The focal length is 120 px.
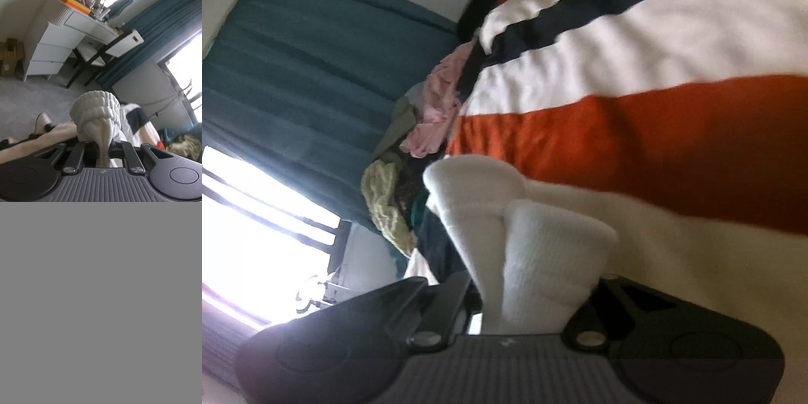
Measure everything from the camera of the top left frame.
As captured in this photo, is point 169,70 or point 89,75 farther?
point 89,75

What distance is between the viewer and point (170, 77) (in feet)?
4.61

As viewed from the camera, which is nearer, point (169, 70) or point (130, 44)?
point (130, 44)

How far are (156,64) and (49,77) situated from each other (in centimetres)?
140.4

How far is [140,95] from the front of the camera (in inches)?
63.35

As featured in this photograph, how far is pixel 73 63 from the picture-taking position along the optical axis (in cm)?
165.6

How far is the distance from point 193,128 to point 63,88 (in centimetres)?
172.3

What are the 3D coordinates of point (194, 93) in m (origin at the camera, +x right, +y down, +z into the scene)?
(1.374, -0.144, 1.297)

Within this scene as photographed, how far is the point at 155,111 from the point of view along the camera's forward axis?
1500mm

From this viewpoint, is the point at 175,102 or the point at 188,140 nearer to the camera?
the point at 188,140

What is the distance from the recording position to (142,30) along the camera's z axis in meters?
1.37

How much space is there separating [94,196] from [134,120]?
1.475ft

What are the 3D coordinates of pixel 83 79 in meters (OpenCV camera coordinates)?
(-0.257, -0.314, 1.633)

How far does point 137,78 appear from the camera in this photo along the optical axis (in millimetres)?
1614

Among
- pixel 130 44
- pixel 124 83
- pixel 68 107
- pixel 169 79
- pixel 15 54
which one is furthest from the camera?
pixel 124 83

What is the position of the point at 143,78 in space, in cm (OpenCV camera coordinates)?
(60.1, -32.9, 157.3)

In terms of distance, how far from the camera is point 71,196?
37 mm

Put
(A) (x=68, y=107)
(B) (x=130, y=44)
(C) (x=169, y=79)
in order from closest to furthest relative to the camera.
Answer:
(B) (x=130, y=44), (A) (x=68, y=107), (C) (x=169, y=79)

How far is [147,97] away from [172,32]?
1042 millimetres

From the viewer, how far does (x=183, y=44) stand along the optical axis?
122.0 centimetres

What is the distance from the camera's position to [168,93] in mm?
1395

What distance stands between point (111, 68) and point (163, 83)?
78.6 centimetres

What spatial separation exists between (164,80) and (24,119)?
66.15 inches
